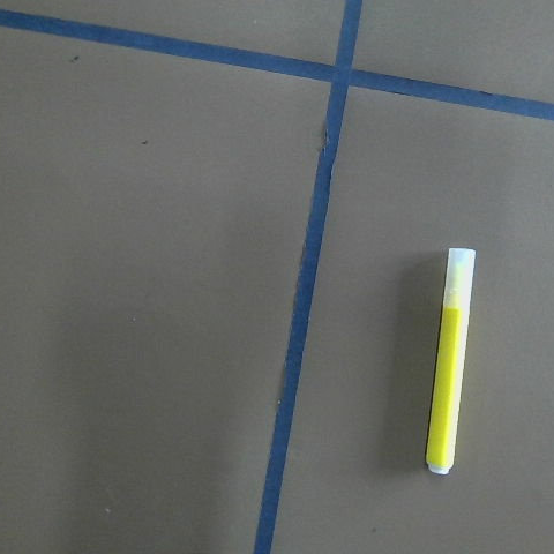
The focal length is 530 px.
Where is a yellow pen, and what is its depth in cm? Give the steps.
Location: (461, 266)
Edge pixels: (438, 473), (461, 248)
Span in pixels = sqrt((461 - 438)^2 + (473 - 248)^2) = 226 px
Physical span: about 13.4 cm
Distance = focal length * physical span / span in pixels = 530 * 13.4 / 226 = 31.4 cm
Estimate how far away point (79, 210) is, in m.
0.320
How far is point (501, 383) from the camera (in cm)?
32.8
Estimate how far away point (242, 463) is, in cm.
32.2
